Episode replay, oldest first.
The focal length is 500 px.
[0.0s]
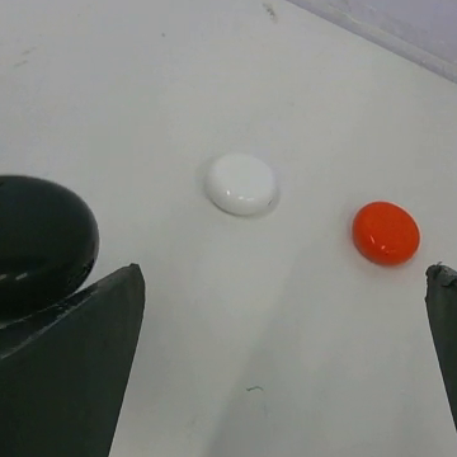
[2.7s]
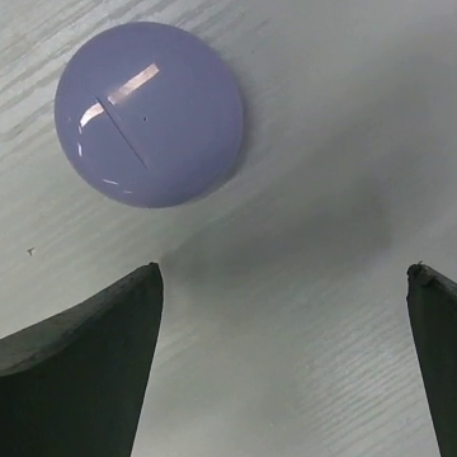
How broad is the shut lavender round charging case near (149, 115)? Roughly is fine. ~0.05m
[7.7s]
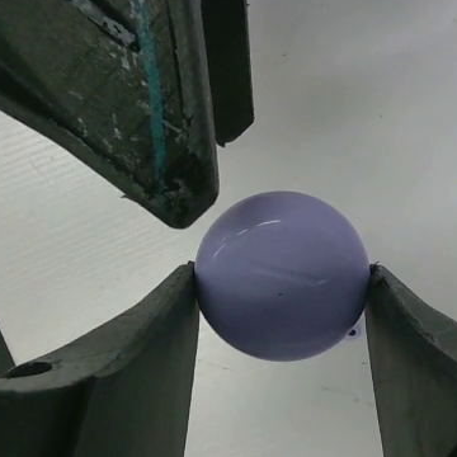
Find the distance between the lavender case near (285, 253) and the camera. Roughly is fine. ~0.13m
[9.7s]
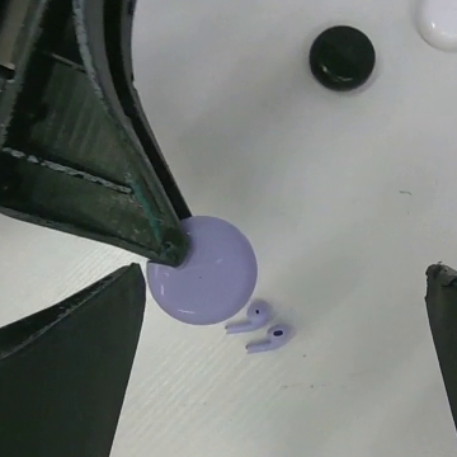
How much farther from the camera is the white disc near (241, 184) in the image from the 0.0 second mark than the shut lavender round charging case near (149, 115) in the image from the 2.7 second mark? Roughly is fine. 0.21m
